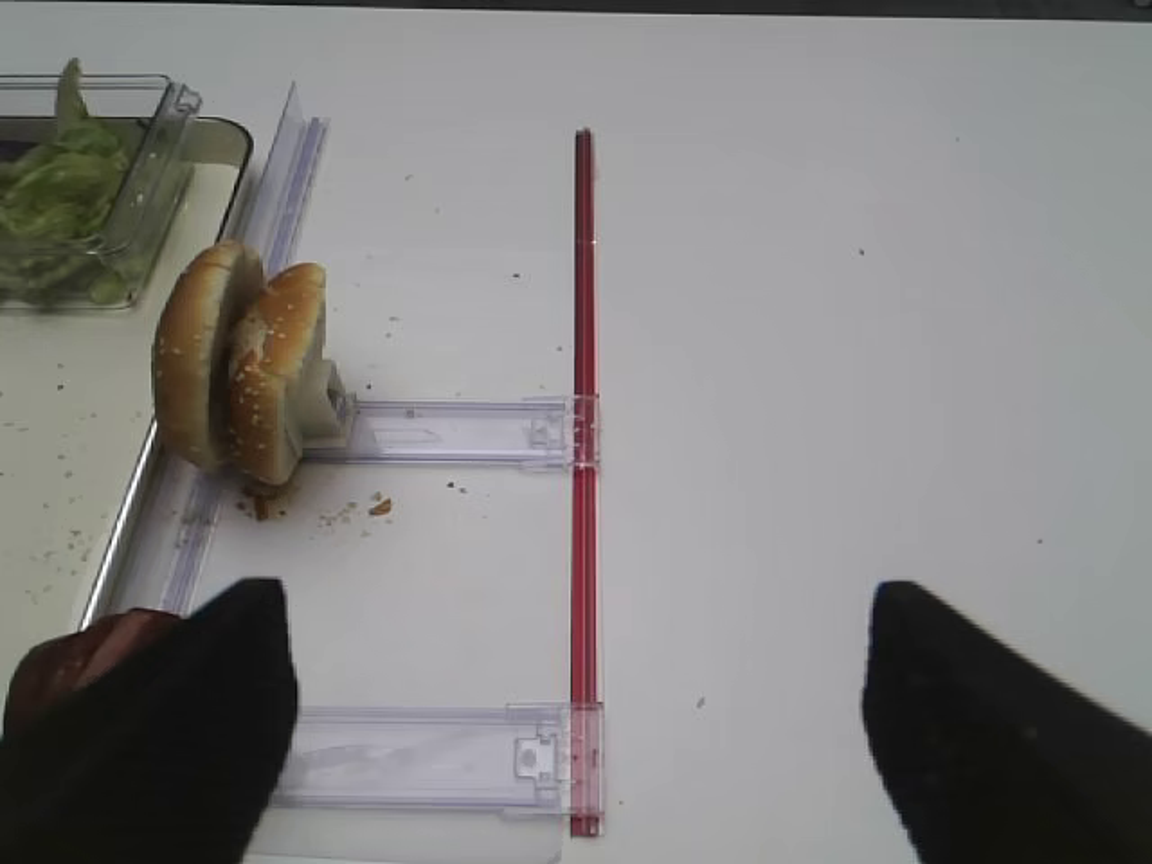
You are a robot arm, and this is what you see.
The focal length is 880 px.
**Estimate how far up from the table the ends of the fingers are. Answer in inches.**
8.7 inches

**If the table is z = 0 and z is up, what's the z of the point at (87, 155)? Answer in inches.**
1.4 inches

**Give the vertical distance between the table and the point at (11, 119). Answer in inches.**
0.9 inches

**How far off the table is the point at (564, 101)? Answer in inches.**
0.0 inches

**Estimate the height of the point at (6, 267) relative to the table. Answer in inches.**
1.1 inches

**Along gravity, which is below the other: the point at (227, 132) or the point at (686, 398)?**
the point at (686, 398)

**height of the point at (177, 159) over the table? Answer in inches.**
0.7 inches

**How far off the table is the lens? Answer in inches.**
13.2 inches

